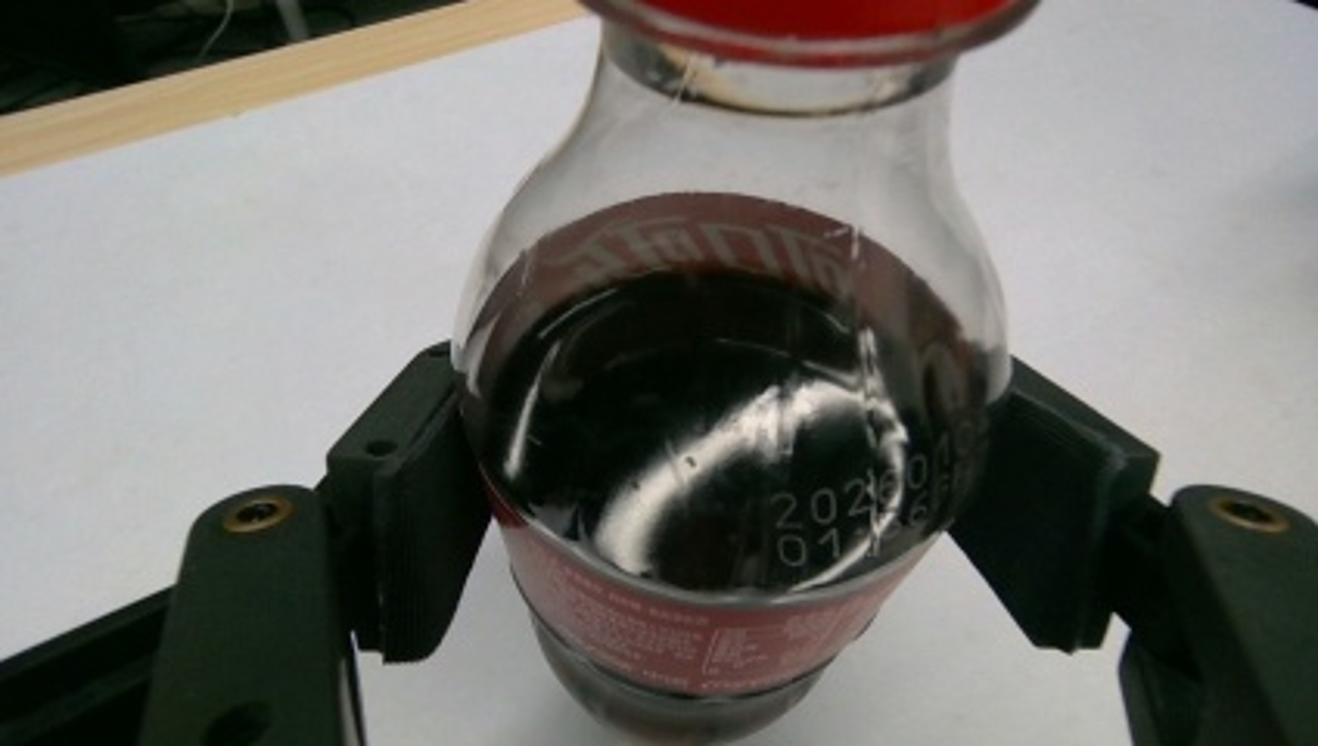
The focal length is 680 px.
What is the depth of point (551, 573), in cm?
8.0
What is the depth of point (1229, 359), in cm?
25.1
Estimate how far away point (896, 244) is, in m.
0.065
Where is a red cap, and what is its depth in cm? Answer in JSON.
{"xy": [806, 32], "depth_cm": 4.6}
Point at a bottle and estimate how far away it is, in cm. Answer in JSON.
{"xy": [735, 365], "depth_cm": 6.6}
